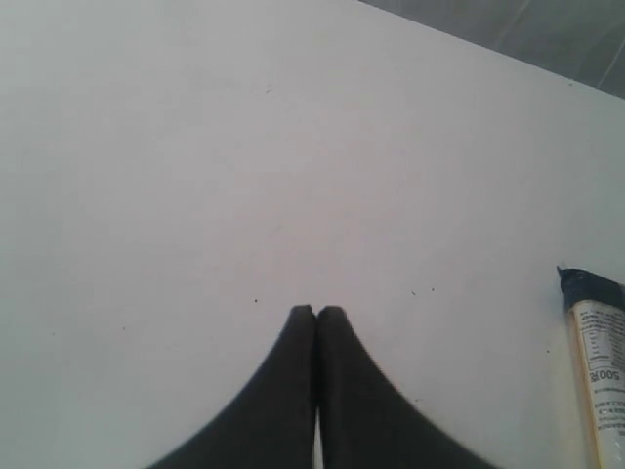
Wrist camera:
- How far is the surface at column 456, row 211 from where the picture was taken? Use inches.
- ~15.6 inches
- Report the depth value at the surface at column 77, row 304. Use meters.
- ~0.278 meters
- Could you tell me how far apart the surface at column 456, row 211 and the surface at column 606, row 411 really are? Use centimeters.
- ~18.0 centimeters
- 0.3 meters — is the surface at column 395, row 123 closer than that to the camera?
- No
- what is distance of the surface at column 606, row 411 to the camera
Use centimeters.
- ~25.6 centimeters
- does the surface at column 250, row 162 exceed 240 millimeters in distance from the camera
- Yes
